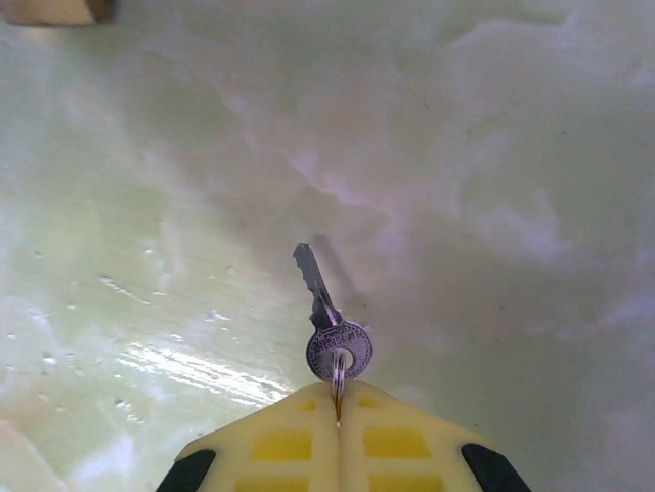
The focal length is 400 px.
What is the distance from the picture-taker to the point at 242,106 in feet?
0.354

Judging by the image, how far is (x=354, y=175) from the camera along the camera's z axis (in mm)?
103

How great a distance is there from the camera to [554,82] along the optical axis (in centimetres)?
9.6

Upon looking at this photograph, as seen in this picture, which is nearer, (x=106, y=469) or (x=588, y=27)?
(x=588, y=27)

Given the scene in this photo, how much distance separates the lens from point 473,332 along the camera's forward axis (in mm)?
99

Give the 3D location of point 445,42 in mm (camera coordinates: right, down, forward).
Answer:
(29, -51, 99)

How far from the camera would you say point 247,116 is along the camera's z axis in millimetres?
108

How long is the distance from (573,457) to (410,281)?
5.7 cm

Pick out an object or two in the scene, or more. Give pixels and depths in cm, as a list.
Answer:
- key (330, 313): 10.2 cm

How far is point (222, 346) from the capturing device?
0.109 meters

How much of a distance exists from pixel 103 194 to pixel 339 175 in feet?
0.226

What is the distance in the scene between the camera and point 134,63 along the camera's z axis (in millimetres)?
113

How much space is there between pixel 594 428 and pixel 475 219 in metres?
0.057

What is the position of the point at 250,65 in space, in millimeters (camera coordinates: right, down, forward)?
(-22, -49, 108)

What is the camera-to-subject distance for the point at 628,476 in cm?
9.4

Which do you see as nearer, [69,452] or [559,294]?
[559,294]
